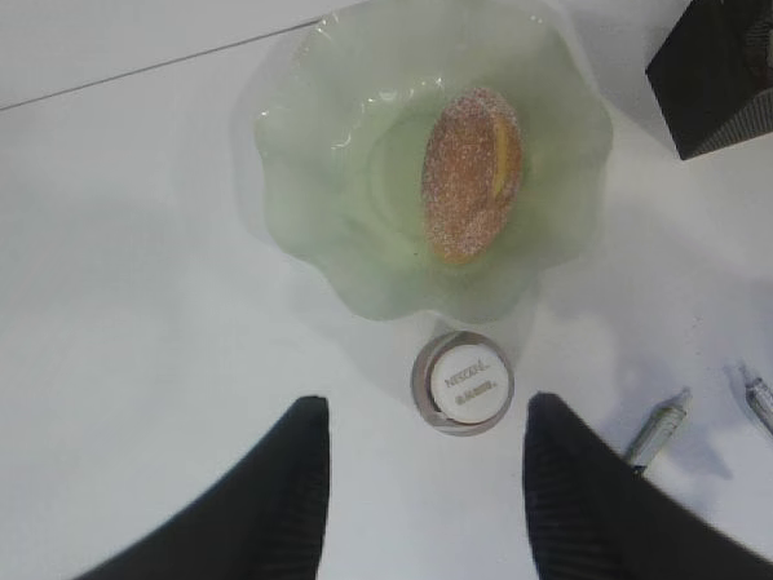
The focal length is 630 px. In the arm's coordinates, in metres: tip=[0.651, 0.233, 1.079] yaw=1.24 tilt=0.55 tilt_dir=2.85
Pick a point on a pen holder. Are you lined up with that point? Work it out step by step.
Pen holder: at (719, 100)
Going straight down, the gripper lands at: (429, 409)
Gap right in the picture: about 0.168 m
Gap up in the picture: about 0.176 m
Picture right, in the arm's axes = (cos(yaw), sin(yaw)) = (cos(1.24), sin(1.24)) = (0.325, 0.946)
Picture up, in the arm's axes = (-sin(yaw), cos(yaw)) = (-0.946, 0.325)
Move = gap right * picture right + gap up * picture up = 0.168 * (0.325, 0.946) + 0.176 * (-0.946, 0.325) = (-0.112, 0.216) m
Target = tip + move = (0.651, 0.233) + (-0.112, 0.216) = (0.539, 0.449) m
Distance to move = sqrt((-0.112)^2 + 0.216^2) = 0.243 m
Lined up (within 0.02 m)? 0.243 >= 0.02, so no
